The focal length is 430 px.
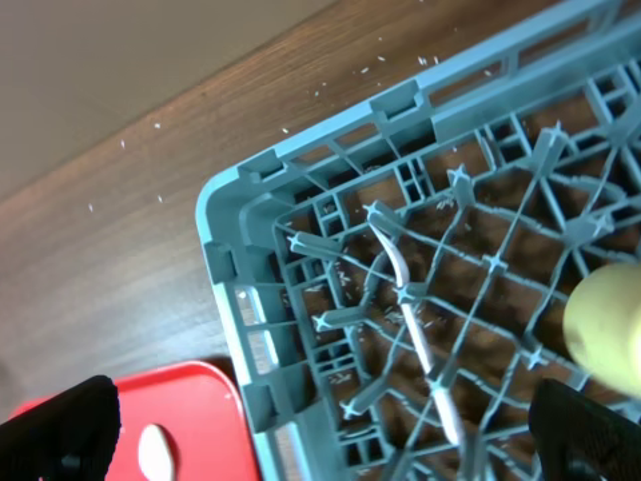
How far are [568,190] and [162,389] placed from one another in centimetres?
37.9

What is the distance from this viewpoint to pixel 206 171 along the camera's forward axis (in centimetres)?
42.0

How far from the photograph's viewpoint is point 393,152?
322 millimetres

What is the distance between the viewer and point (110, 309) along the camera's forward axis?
0.444 meters

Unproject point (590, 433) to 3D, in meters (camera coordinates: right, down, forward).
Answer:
(0.047, 0.034, 0.074)

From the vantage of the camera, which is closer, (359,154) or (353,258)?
(359,154)

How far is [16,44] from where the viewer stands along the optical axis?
333 millimetres

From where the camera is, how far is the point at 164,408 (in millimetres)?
402

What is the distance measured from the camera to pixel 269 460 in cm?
25.4

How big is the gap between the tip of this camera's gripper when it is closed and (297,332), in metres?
0.258

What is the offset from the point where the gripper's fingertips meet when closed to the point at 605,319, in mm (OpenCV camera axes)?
(137, 4, 112)

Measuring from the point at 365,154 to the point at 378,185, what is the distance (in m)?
0.043

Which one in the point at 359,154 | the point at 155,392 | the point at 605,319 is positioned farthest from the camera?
the point at 155,392

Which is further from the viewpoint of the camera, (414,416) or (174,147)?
(174,147)

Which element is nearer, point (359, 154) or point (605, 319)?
point (605, 319)

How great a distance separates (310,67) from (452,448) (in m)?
0.330

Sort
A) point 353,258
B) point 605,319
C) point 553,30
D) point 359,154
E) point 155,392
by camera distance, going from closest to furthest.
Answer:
point 605,319 → point 553,30 → point 359,154 → point 353,258 → point 155,392

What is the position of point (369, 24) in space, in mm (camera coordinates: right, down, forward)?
(42, -188, 374)

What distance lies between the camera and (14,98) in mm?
383

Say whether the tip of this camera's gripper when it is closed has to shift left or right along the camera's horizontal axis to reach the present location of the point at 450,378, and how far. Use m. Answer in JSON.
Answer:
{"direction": "right", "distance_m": 0.083}

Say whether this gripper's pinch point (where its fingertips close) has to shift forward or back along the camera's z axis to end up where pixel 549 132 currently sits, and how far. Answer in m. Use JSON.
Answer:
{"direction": "forward", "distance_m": 0.128}

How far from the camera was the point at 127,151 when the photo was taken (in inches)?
18.09

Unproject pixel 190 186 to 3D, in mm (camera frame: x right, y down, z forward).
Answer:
(-127, -53, 425)

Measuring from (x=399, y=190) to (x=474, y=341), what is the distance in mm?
125

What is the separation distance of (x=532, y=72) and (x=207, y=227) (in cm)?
22.8

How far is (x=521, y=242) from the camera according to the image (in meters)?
0.305
